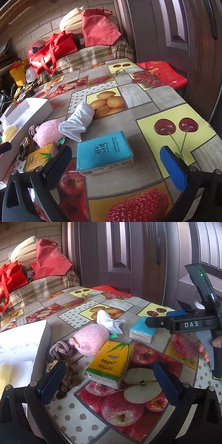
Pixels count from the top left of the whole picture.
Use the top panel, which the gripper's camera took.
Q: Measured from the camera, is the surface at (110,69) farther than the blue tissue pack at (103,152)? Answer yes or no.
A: yes
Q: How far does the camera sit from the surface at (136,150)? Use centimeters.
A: approximately 14.5 centimeters
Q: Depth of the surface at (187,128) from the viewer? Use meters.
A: approximately 0.144 meters
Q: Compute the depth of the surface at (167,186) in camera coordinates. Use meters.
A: approximately 0.090 meters
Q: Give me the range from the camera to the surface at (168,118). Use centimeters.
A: approximately 17.5 centimeters
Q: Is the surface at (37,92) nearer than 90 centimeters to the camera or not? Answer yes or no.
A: yes
